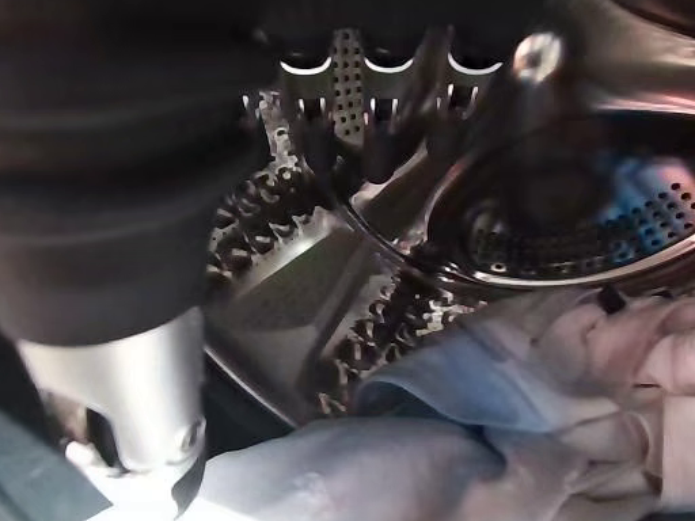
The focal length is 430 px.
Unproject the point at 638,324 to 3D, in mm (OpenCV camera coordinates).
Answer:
(138, 31, 211)

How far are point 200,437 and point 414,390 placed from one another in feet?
0.438

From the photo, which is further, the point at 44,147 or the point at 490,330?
the point at 490,330

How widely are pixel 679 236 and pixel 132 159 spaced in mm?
529

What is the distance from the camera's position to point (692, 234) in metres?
0.436

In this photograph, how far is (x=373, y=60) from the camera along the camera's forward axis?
4.34 inches

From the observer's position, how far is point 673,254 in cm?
45.0

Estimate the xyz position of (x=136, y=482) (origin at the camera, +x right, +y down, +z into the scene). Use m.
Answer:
(-0.037, 0.039, 0.073)

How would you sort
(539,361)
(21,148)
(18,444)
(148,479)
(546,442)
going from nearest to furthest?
(21,148), (148,479), (18,444), (546,442), (539,361)

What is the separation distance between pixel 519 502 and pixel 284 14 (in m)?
0.128

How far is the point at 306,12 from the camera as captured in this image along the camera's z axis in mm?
73

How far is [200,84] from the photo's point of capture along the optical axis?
52mm

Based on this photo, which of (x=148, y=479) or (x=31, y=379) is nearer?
(x=148, y=479)

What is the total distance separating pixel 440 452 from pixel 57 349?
0.374 ft

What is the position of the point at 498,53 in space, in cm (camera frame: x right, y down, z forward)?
(3.5, -4.8, 10.3)

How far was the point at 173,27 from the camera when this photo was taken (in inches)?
1.85

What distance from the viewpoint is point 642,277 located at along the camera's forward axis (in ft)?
1.530

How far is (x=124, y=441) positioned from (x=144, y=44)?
0.199 feet

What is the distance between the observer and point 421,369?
0.692ft

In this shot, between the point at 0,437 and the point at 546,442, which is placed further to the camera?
the point at 546,442

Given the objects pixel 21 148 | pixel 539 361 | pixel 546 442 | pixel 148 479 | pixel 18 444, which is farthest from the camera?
pixel 539 361

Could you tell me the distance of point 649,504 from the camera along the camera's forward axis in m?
0.139
